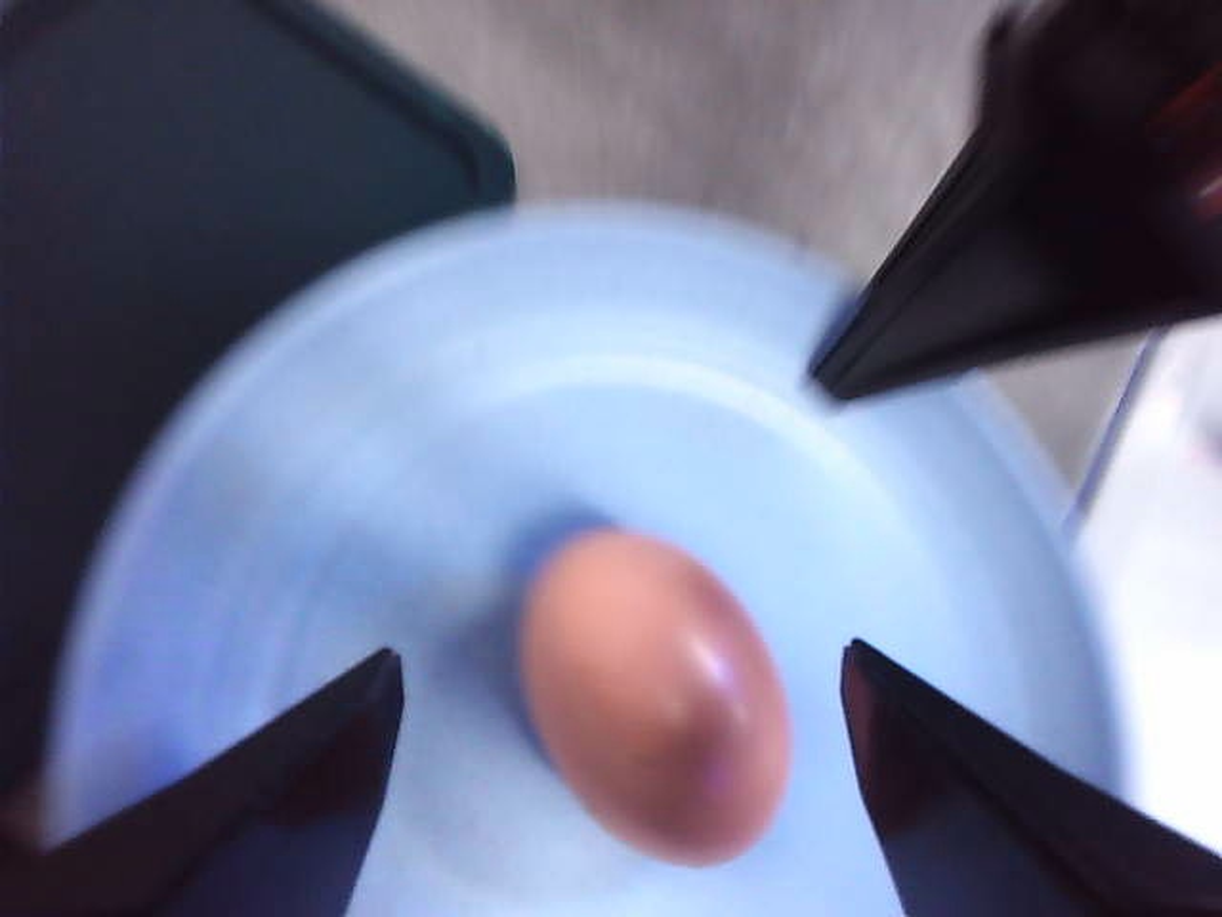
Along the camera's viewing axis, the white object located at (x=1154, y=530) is 311mm out.
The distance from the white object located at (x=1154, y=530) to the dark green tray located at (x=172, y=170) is 351mm.
